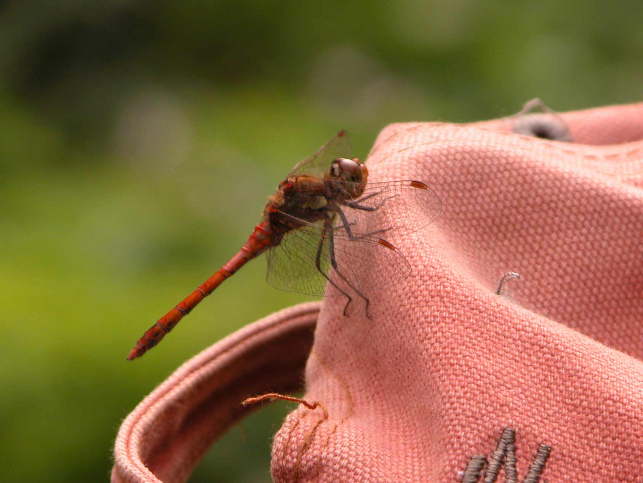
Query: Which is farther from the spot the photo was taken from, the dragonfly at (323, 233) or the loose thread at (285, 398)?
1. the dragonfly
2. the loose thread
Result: 1
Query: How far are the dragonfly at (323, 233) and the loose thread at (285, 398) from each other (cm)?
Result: 2.8 cm
